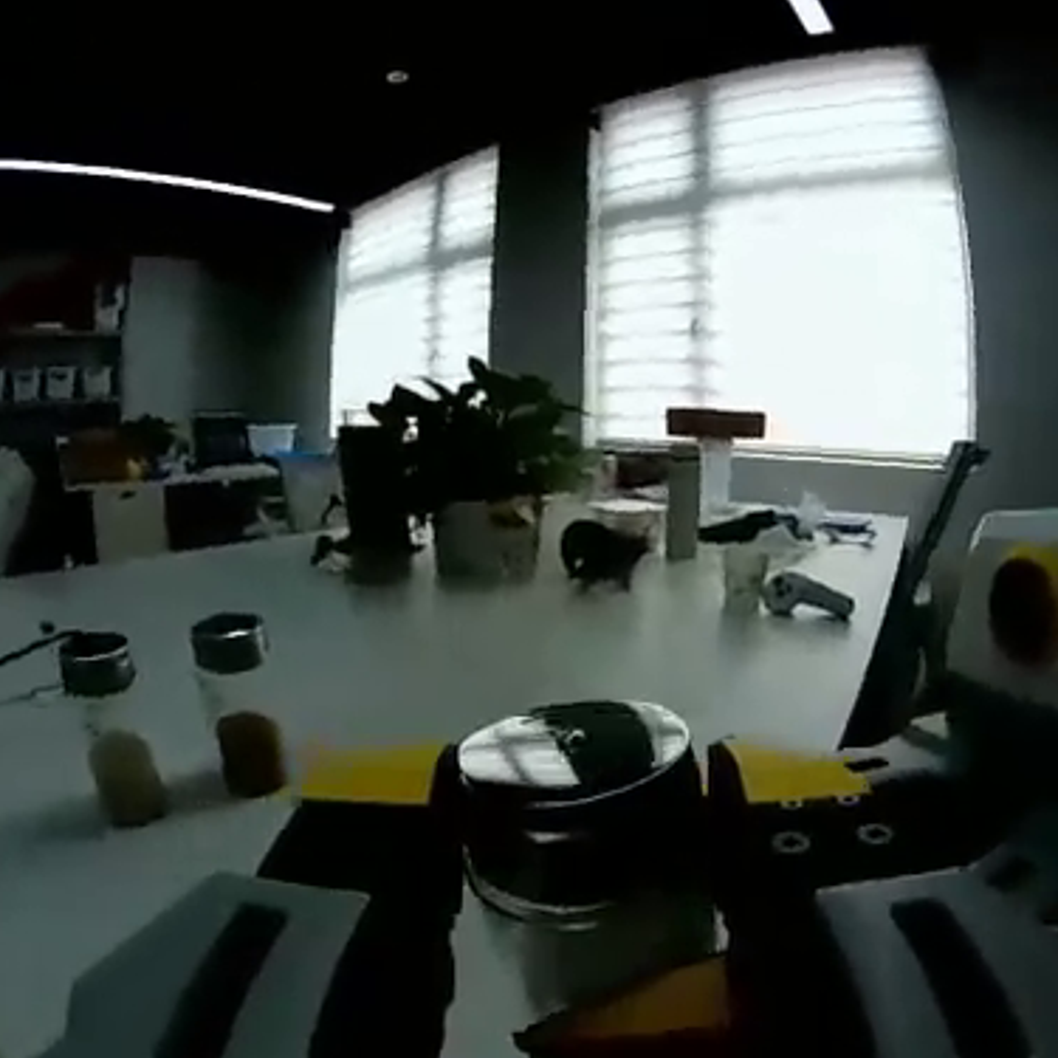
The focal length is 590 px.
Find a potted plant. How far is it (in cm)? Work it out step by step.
Position in the image: (489, 447)
Edge pixels: (463, 383), (532, 568)
Apparent size = sqrt((532 - 463)**2 + (568 - 383)**2) = 197 px
True size ~ 33.5 cm
Depth = focal length * true size / apparent size = 590 * 33.5 / 197 = 100.3 cm
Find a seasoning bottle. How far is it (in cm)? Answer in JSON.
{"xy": [229, 639], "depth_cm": 31.8}
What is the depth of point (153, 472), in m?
2.350
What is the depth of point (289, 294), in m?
4.377
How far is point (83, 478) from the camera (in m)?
2.062
